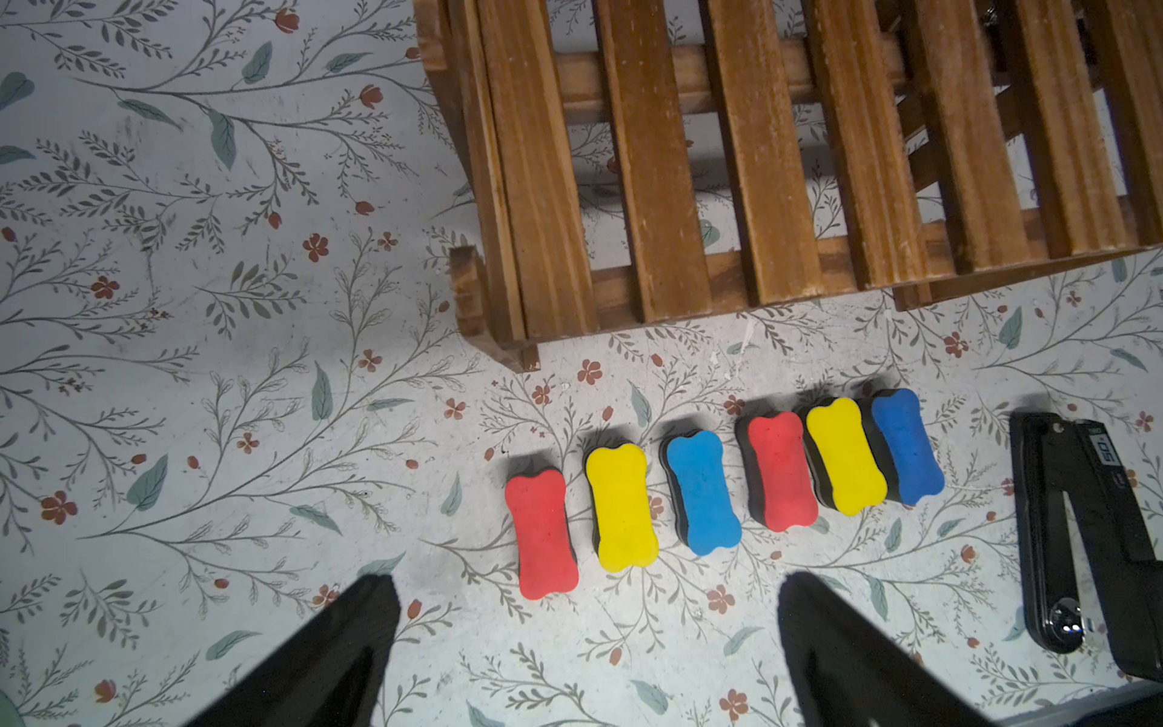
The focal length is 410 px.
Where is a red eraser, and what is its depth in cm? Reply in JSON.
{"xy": [535, 495], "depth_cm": 24.8}
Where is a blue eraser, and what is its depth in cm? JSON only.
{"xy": [692, 455], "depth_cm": 26.0}
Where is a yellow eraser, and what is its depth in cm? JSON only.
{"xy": [615, 468], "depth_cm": 25.4}
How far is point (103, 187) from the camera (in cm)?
25.9
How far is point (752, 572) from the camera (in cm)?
27.5
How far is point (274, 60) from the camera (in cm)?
27.5
